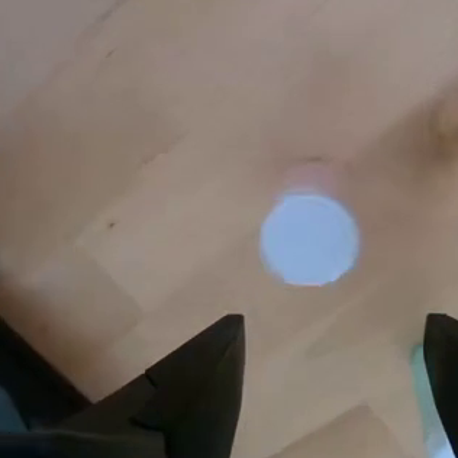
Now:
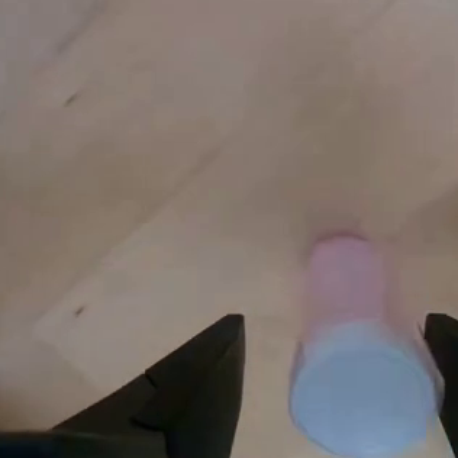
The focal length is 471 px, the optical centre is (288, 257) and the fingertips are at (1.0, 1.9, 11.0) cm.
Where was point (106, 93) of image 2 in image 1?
[135, 51]
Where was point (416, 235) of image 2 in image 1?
[367, 161]
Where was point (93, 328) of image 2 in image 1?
[124, 239]
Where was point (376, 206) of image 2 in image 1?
[337, 138]
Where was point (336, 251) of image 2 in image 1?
[309, 173]
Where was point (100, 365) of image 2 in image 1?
[131, 270]
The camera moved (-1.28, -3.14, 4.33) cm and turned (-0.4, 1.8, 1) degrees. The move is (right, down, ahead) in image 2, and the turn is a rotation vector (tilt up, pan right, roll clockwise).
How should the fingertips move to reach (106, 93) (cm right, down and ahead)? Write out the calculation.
Same point in image 1: (135, 51)
Lens distortion: small
Without the rotation = (135, 51) rotated by (0.4, -1.8, -1) degrees = (114, 48)
Disparity in y = 48 - 93 = -45 px
Pixels from centre = 48 - 257 = -209 px
Depth = (focal length * move down - pixels from centre * move ahead) / disparity = (471 * (-3.14) - (-209) * 4.33) / (-45) = (-1478.94 - (-904.97)) / (-45) = -573.97 / (-45) = 12.8 cm
Right of the camera = (x - centre x) * depth / focal length = (106 - 288) * 12.8 / 471 = -4.9 cm
Down from the camera = (y - centre y) * depth / focal length = (93 - 257) * 12.8 / 471 = -4.5 cm
Offset = (right, down, depth) - fingertips = (-4.9, -4.5, 12.8) - (1.0, 1.9, 11.0) = (-5.9, -6.4, 1.8) cm
Between the fingers? no
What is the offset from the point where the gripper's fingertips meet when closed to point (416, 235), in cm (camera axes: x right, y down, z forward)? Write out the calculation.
Same point in image 1: (367, 161)
Lens distortion: small
Without the rotation = (367, 161) rotated by (0.4, -1.8, -1) degrees = (350, 157)
Disparity in y = 157 - 235 = -78 px
Pixels from centre = 157 - 257 = -100 px
Depth = (focal length * move down - pixels from centre * move ahead) / disparity = (471 * (-3.14) - (-100) * 4.33) / (-78) = (-1478.94 - (-433)) / (-78) = -1045.94 / (-78) = 13.4 cm
Right of the camera = (x - centre x) * depth / focal length = (416 - 288) * 13.4 / 471 = 3.6 cm
Down from the camera = (y - centre y) * depth / focal length = (235 - 257) * 13.4 / 471 = -0.6 cm
Offset = (right, down, depth) - fingertips = (3.6, -0.6, 13.4) - (1.0, 1.9, 11.0) = (2.6, -2.5, 2.4) cm
Between the fingers? no
